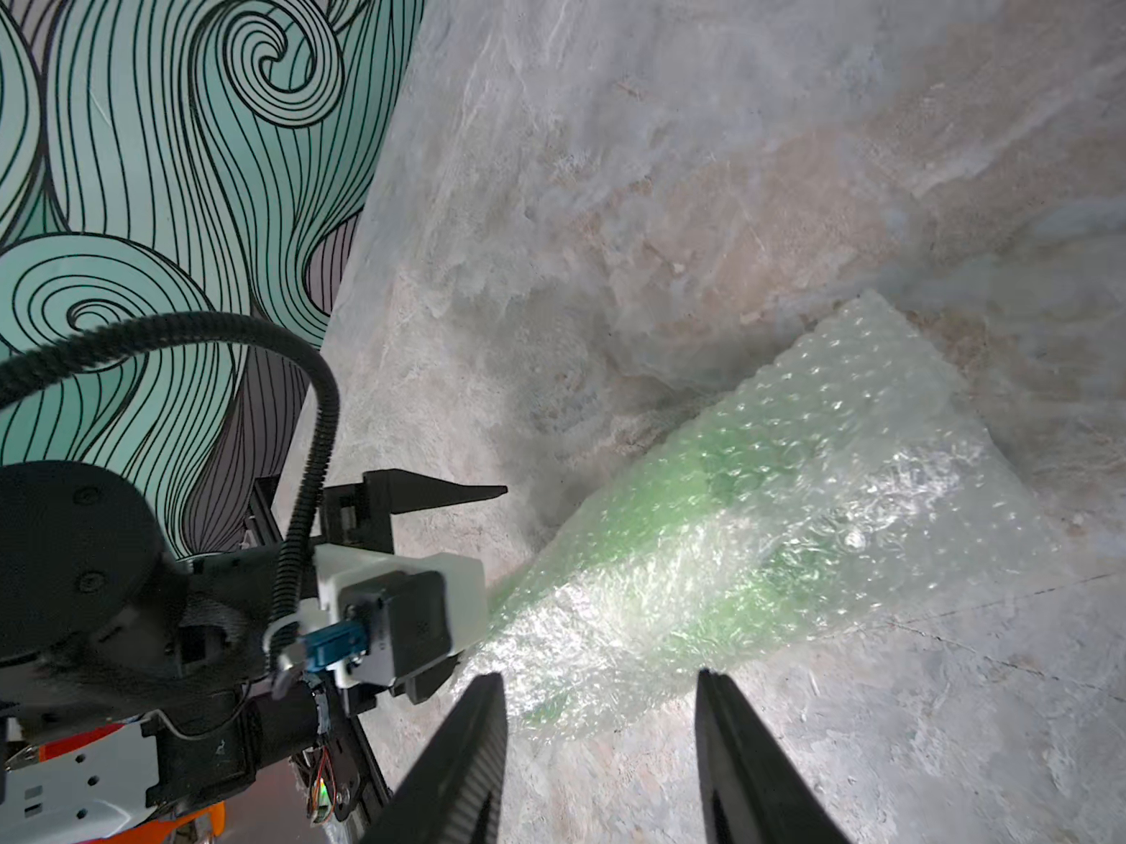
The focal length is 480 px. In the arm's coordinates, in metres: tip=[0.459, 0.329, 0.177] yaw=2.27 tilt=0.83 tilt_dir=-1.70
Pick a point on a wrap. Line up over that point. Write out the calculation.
Wrap: pixel (820, 461)
Going straight down, the gripper lands at: (779, 590)
Gap right in the picture: about 0.021 m
Gap up in the picture: about 0.048 m
Picture right, in the arm's axes = (cos(yaw), sin(yaw)) = (cos(2.27), sin(2.27)) = (-0.644, 0.765)
Picture up, in the arm's axes = (-sin(yaw), cos(yaw)) = (-0.765, -0.644)
Move = gap right * picture right + gap up * picture up = 0.021 * (-0.644, 0.765) + 0.048 * (-0.765, -0.644) = (-0.050, -0.015) m
Goal = tip + move = (0.459, 0.329) + (-0.050, -0.015) = (0.409, 0.314) m
Distance to move = sqrt((-0.050)^2 + (-0.015)^2) = 0.052 m
Lined up already (within 0.02 m)? 0.052 >= 0.02, so no
